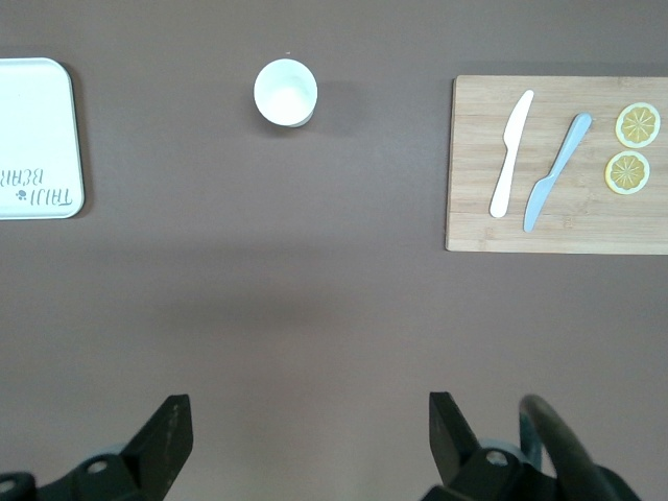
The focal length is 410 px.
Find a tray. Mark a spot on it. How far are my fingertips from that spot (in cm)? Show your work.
Where the fingertips would meet: at (309, 399), depth ~ 16.4 cm
Tray: at (37, 136), depth ~ 57.6 cm
Ahead = object depth - fingertip depth = 57.6 - 16.4 = 41.2 cm
Right of the fingertips ~ -42.0 cm
Down from the fingertips ~ -22.7 cm
Distance = sqrt(ahead**2 + right**2 + down**2) = sqrt(41.2**2 + (-42.0)**2 + (-22.7)**2) = 63.1 cm
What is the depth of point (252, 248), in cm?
59.3
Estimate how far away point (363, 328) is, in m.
0.60
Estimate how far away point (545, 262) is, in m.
0.58
